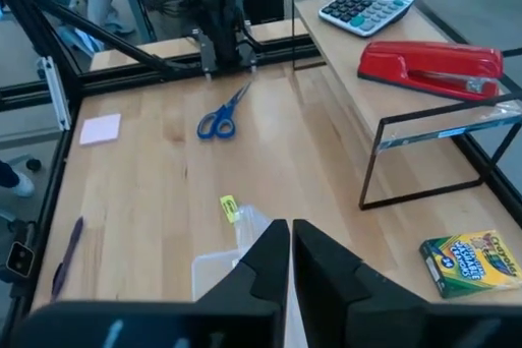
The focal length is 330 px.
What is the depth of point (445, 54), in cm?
41.6
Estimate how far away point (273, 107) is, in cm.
68.7
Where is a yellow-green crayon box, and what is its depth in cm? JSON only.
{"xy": [472, 265], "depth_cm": 42.1}
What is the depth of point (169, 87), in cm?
76.2
